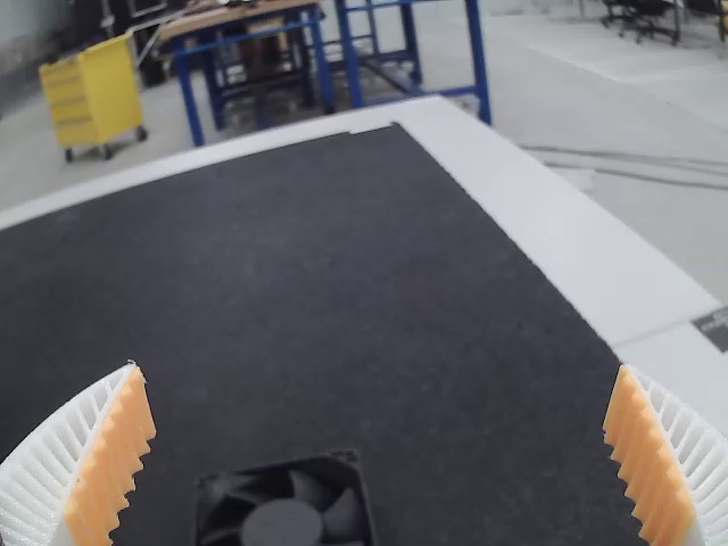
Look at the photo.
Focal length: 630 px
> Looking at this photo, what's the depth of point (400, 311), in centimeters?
50.4 centimeters
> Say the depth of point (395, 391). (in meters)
0.418 meters
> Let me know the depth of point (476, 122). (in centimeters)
95.9 centimeters
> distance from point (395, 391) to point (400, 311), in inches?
4.0 inches
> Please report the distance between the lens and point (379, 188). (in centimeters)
74.8 centimeters
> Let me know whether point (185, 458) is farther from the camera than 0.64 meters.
Nope
